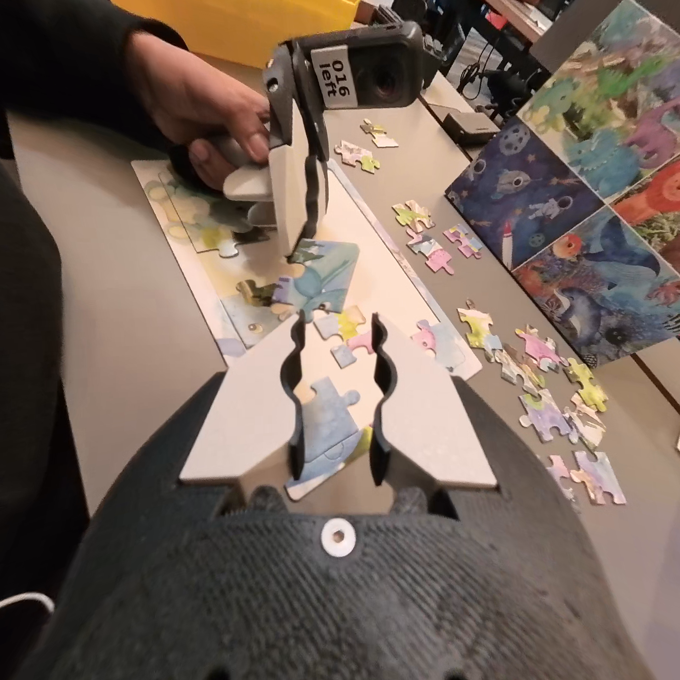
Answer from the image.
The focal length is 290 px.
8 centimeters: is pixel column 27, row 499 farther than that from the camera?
Yes
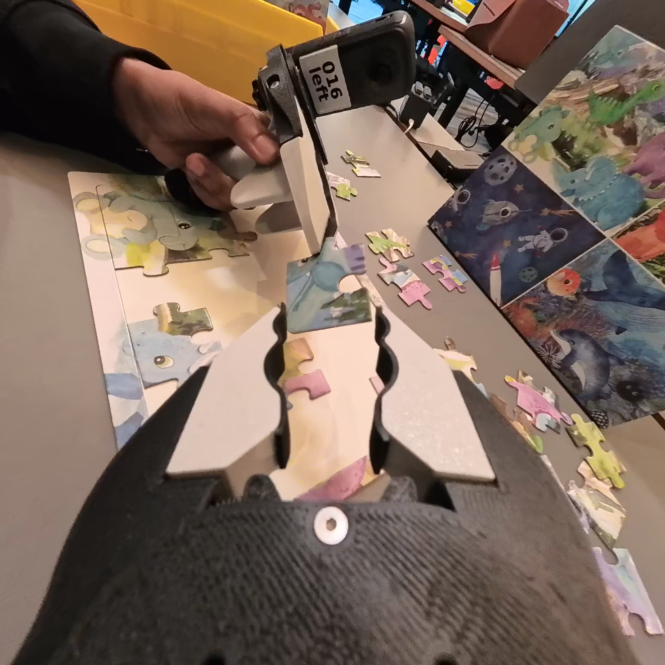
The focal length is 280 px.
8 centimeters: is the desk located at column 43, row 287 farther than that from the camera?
Yes
